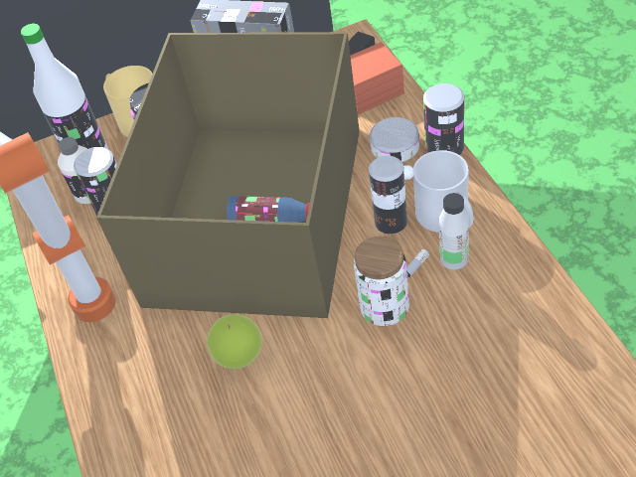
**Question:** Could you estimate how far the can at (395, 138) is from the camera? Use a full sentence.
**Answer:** The camera is separated from the can at (395, 138) by 5 feet.

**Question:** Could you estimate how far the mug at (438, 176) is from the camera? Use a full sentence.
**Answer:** The camera is separated from the mug at (438, 176) by 5 feet.

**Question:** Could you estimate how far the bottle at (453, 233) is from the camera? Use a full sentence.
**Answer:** The camera is separated from the bottle at (453, 233) by 4 feet.

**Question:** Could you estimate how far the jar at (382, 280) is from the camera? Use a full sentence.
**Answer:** The camera is separated from the jar at (382, 280) by 4 feet.

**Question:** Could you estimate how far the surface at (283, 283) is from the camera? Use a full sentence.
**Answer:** The camera is separated from the surface at (283, 283) by 4 feet.

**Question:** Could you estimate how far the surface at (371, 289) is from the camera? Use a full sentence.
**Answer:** The camera is separated from the surface at (371, 289) by 4 feet.

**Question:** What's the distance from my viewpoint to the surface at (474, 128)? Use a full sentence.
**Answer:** The distance between the camera and the surface at (474, 128) comes out to 8 feet.

